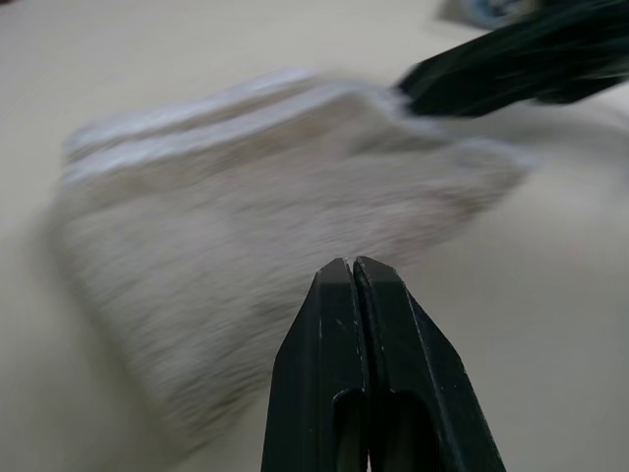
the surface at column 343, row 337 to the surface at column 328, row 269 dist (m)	0.022
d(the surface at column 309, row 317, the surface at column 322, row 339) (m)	0.007
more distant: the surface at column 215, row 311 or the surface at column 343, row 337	surface at column 215, row 311
